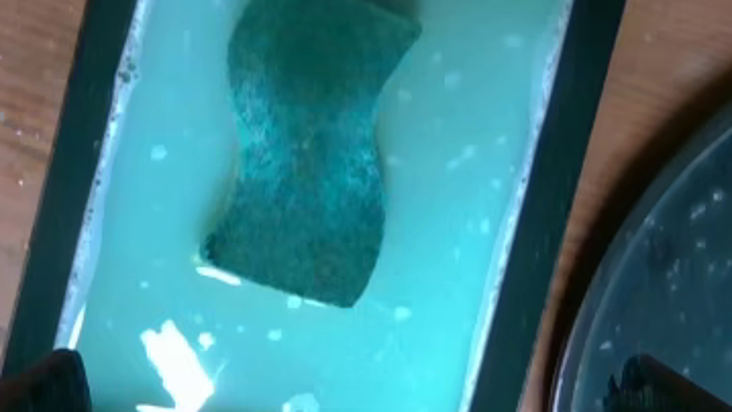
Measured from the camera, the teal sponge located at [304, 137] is 24.9 cm away.
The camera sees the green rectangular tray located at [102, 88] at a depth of 25.6 cm.
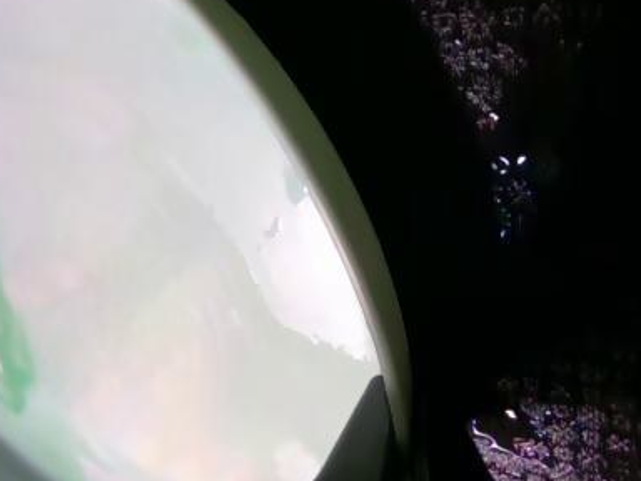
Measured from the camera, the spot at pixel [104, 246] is 12.1 cm away.
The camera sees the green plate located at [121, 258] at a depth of 12.0 cm.
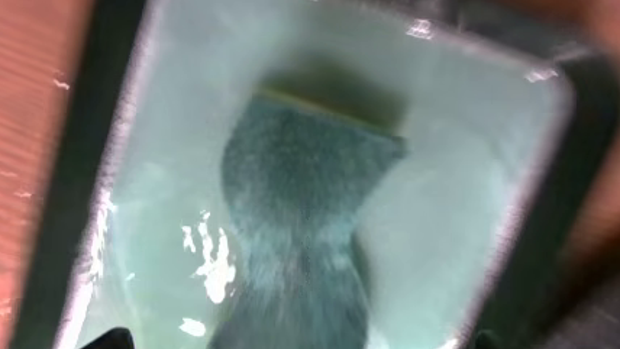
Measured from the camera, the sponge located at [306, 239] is 18.4 cm away.
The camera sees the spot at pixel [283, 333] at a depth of 18.8 cm.
